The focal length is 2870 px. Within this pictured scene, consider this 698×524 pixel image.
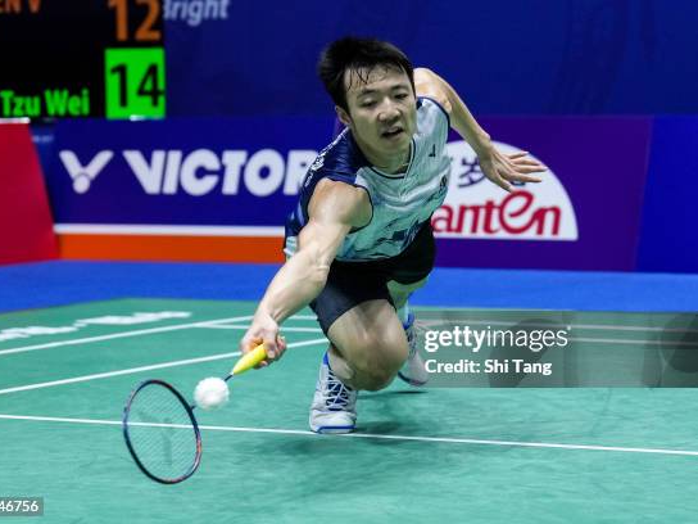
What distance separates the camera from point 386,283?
1115 centimetres

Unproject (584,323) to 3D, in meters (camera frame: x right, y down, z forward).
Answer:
(1.30, 0.34, 15.86)

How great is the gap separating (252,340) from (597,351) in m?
6.33

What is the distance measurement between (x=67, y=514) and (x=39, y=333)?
7745mm

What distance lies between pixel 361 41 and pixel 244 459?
4.69 feet

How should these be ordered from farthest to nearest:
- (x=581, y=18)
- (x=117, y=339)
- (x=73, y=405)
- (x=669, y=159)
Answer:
(x=581, y=18), (x=669, y=159), (x=117, y=339), (x=73, y=405)

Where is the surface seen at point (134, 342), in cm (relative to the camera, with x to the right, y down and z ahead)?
(-112, 42, 1496)

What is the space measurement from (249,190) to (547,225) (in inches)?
115

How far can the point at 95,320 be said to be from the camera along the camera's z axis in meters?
16.8

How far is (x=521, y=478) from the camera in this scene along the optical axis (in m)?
8.81

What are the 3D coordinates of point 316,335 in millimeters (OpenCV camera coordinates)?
(-174, 393, 15265)

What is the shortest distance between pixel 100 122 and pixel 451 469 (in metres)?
15.1

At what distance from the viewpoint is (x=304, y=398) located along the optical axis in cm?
1180

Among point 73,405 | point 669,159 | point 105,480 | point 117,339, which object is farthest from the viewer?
point 669,159

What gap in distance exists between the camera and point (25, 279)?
2146 centimetres

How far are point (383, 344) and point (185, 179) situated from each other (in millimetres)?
13243

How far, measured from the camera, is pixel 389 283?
11.4m

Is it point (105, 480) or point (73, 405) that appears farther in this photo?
point (73, 405)

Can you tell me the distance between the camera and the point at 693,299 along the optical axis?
1791 centimetres

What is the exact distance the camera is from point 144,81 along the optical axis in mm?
26759

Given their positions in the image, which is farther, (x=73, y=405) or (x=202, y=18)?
(x=202, y=18)

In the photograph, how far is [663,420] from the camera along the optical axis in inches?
419

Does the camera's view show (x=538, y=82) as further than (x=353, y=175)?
Yes
